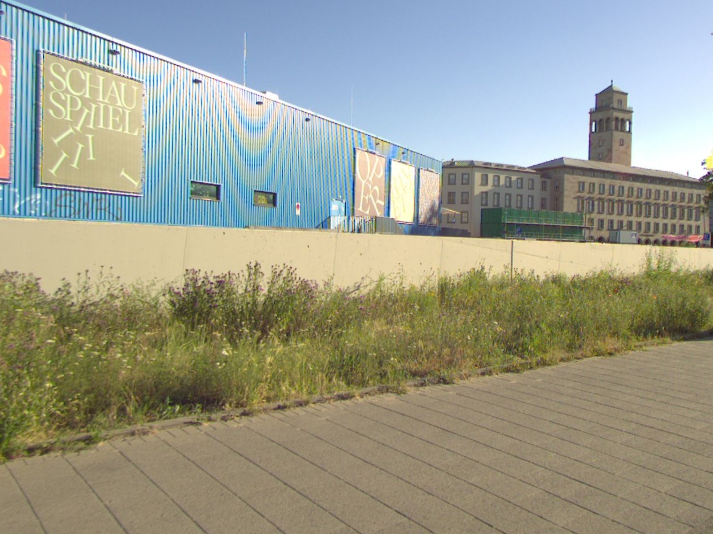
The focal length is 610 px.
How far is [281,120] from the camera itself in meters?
32.3

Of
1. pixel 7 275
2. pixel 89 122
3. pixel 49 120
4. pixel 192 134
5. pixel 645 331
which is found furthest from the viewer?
pixel 192 134

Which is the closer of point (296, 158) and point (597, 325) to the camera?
point (597, 325)

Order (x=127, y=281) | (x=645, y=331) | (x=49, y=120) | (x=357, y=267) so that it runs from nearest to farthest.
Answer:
(x=127, y=281)
(x=645, y=331)
(x=357, y=267)
(x=49, y=120)

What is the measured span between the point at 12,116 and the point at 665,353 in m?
19.8

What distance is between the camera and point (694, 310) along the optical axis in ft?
33.0

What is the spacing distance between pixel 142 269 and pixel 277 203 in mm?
24212

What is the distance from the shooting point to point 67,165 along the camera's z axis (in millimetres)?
21432

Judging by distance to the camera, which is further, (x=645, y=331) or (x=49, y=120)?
(x=49, y=120)

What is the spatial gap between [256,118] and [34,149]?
12.0 meters

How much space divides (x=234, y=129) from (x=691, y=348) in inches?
952

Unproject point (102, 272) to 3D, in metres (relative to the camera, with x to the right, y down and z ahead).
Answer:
(-3.26, 0.07, 7.93)

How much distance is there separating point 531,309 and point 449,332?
1930 millimetres

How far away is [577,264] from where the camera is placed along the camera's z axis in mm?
15473

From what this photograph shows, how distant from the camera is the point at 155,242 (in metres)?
8.36

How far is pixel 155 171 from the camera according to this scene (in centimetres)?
2498

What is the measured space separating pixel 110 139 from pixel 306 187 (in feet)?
43.6

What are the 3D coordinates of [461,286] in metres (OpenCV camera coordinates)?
(1.93, 0.34, 11.24)

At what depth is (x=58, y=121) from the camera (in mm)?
21023

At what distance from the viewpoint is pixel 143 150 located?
24458 mm

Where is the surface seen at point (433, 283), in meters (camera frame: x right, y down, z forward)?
(1.39, 0.29, 11.04)

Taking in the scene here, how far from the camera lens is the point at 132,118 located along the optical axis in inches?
933

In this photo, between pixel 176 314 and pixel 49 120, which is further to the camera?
pixel 49 120
